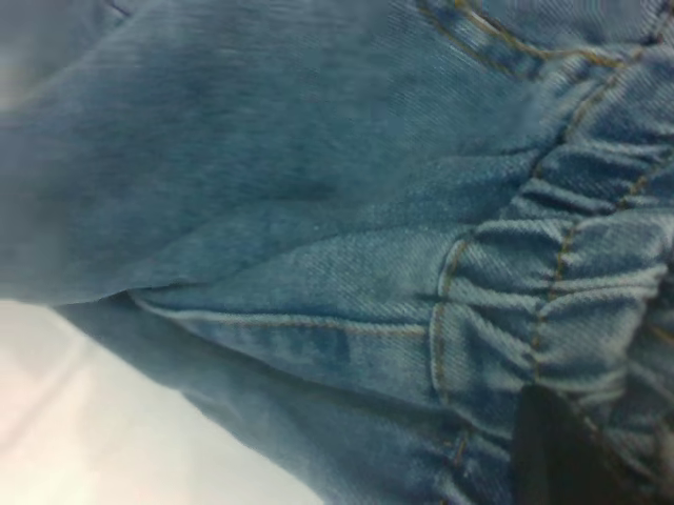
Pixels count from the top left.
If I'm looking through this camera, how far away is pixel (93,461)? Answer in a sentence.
Looking through the camera, pixel (93,461) is about 24.1 centimeters away.
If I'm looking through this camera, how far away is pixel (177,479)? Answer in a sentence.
Looking through the camera, pixel (177,479) is about 22.5 centimeters away.
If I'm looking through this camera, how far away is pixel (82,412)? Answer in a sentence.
Looking through the camera, pixel (82,412) is about 24.8 centimeters away.
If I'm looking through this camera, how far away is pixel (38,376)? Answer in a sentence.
Looking through the camera, pixel (38,376) is about 26.2 centimeters away.
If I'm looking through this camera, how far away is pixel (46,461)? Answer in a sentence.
Looking through the camera, pixel (46,461) is about 24.9 centimeters away.
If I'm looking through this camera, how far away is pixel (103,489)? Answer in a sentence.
Looking through the camera, pixel (103,489) is about 23.6 centimeters away.
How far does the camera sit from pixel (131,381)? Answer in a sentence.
The camera is separated from pixel (131,381) by 24.3 centimeters.
